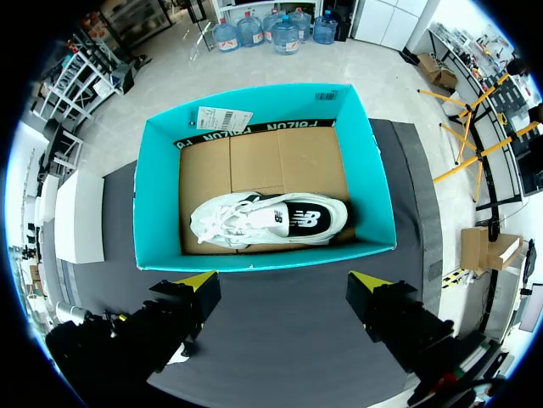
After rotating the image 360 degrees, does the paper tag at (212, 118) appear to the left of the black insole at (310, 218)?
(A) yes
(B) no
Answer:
A
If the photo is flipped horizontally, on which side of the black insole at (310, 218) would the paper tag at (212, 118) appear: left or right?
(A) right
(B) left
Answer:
A
